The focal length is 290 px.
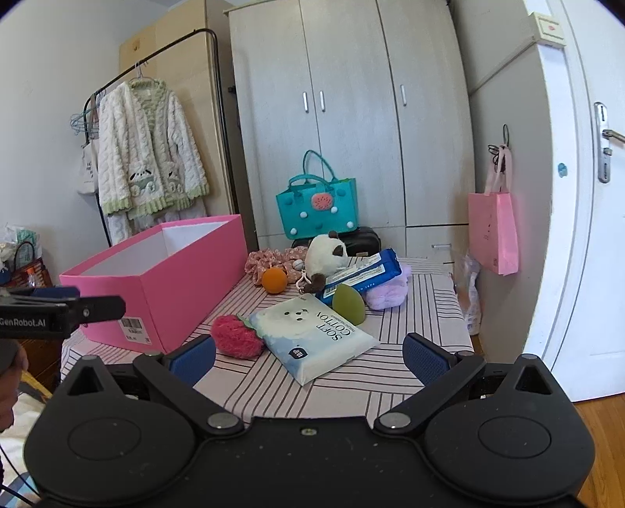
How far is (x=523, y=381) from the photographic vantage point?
0.219 feet

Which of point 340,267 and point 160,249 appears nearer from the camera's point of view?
point 340,267

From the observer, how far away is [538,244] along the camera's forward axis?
2.021 feet

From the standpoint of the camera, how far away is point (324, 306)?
1.157ft

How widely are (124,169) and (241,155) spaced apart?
0.625m

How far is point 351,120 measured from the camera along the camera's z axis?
1.107 metres

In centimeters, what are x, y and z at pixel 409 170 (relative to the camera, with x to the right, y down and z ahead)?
(43.5, -44.2, 114.9)

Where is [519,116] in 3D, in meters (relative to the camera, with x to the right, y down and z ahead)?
(0.636, -0.472, 0.610)

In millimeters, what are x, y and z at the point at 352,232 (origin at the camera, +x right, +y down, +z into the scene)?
(177, -163, 1154)

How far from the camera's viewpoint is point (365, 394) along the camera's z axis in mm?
241

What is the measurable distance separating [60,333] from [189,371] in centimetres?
9.6

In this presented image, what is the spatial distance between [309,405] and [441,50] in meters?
1.398

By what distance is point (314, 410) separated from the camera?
0.230 metres

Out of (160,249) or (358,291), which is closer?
(358,291)

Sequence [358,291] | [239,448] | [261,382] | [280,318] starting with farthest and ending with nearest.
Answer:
[358,291] → [280,318] → [261,382] → [239,448]

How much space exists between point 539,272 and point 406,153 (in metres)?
0.750

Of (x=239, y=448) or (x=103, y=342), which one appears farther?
(x=103, y=342)

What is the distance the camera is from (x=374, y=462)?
1.74 inches

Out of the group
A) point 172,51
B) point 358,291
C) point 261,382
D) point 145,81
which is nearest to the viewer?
point 261,382

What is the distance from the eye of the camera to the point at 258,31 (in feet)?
3.225

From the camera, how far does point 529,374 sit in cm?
6.6

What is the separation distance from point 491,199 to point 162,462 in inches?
41.10

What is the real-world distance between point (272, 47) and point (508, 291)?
1386 mm
